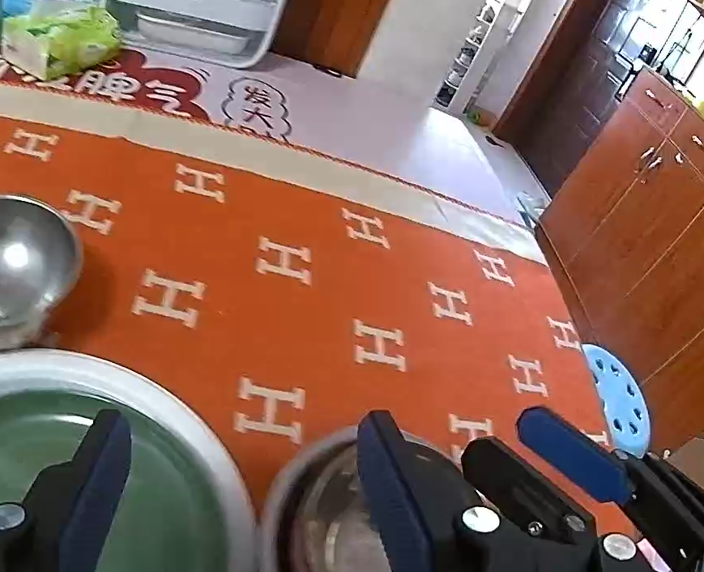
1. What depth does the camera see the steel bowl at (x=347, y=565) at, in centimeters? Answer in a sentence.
The estimated depth of the steel bowl at (x=347, y=565) from the camera is 22.1 cm.
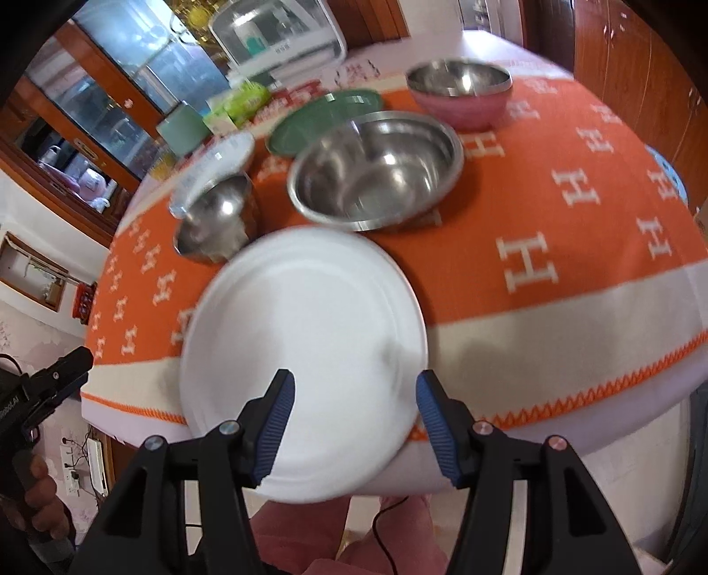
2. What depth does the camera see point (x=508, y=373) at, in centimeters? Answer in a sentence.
The estimated depth of point (x=508, y=373) from the camera is 15.7 cm.
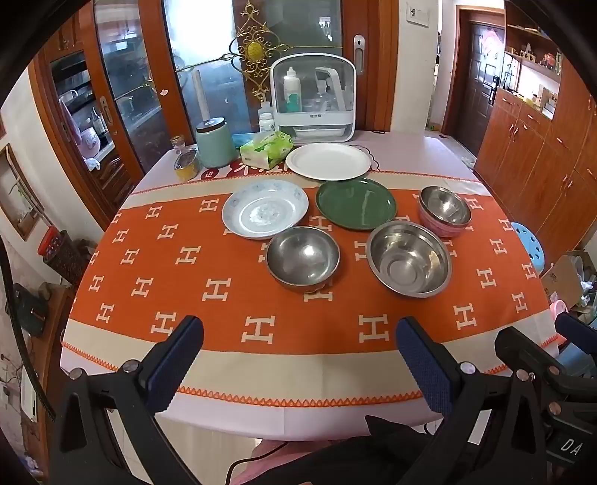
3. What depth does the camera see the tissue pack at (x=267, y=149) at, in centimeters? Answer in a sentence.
The estimated depth of the tissue pack at (x=267, y=149) from the camera is 56.5 cm.
